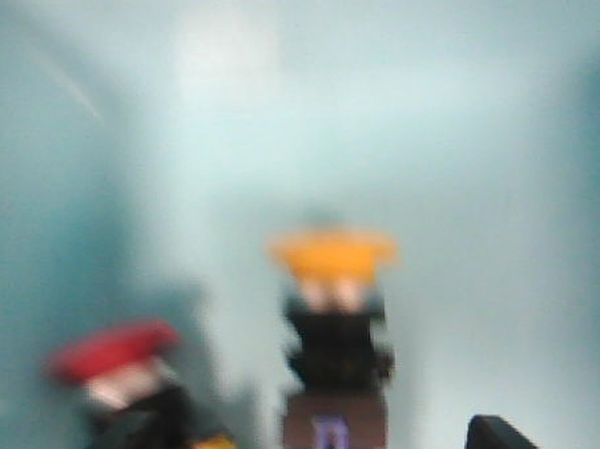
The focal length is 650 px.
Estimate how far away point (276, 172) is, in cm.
22.4
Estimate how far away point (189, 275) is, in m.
0.23
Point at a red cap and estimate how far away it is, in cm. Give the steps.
Pixel: (135, 342)
Endpoints: (51, 371), (171, 328)
Apparent span = √((171 − 51)² + (371 − 328)²) = 127 px
Real span ≈ 3.7 cm
Distance = focal length × real span ÷ apparent span = 650 × 3.7 ÷ 127 = 18.9 cm
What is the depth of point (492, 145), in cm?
21.5
